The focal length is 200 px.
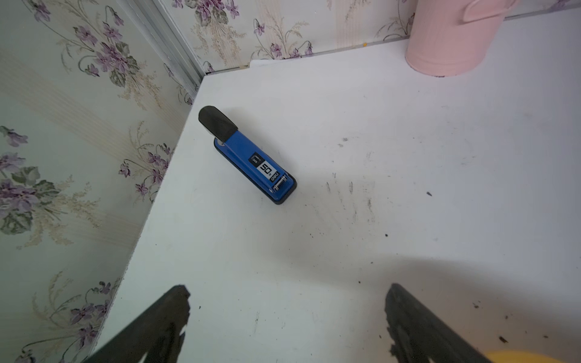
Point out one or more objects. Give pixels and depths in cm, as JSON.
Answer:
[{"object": "blue stapler", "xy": [248, 157], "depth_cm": 23.1}, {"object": "pink pen cup", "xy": [446, 38], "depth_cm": 22.7}]

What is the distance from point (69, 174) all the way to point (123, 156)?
71 millimetres

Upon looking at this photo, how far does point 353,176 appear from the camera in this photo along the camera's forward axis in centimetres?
23.6

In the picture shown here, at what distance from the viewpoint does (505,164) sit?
0.653ft

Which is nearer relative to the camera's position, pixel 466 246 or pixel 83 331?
pixel 466 246

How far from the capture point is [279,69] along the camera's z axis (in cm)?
36.3

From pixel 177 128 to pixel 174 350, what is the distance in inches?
16.65

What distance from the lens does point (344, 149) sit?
254mm

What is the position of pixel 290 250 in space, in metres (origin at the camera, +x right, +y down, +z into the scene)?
(0.003, 0.072, 0.217)

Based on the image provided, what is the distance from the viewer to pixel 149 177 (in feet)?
1.185

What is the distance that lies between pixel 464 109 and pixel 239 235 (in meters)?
0.296

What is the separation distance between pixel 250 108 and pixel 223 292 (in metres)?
0.251

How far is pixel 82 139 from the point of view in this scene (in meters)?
0.268

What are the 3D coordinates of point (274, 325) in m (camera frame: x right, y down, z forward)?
(-0.013, 0.128, 0.190)

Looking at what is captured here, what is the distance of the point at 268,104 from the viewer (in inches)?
12.94

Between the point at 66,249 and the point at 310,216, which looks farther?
the point at 66,249

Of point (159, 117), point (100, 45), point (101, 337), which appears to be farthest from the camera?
point (159, 117)

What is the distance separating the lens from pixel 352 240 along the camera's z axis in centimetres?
20.5
